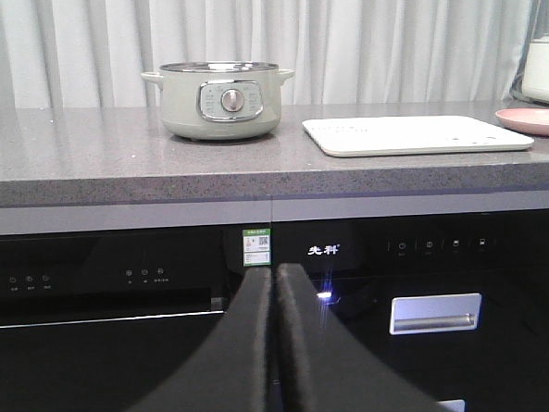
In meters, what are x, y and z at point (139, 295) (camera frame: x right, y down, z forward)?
(-0.221, 0.146, 0.759)

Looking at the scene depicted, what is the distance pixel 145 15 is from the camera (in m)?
1.200

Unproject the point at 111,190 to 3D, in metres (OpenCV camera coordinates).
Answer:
(-0.243, -0.024, 0.685)

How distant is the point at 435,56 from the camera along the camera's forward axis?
50.57 inches

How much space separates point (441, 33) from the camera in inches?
49.57

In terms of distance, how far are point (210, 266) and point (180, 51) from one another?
28.03 inches

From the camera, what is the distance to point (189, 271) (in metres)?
0.756

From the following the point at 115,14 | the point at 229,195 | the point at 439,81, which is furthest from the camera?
the point at 439,81

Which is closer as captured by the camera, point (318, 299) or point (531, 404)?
point (318, 299)

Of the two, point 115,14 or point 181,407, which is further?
point 115,14

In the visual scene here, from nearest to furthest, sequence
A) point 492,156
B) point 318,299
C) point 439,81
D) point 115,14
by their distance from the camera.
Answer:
point 318,299
point 492,156
point 115,14
point 439,81

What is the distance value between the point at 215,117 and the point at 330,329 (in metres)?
0.759

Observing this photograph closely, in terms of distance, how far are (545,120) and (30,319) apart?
106.7 cm

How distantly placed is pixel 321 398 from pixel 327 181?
2.160ft

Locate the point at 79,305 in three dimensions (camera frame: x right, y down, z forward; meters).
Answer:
(-0.315, 0.161, 0.750)

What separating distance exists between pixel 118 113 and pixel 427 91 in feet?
2.838

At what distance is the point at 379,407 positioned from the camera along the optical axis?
6.2 cm

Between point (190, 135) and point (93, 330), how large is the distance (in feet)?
1.219

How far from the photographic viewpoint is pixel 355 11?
3.991ft

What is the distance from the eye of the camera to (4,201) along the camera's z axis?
0.672 metres

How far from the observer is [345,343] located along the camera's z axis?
0.082m

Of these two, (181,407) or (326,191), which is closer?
(181,407)

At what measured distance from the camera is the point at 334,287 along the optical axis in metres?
0.800
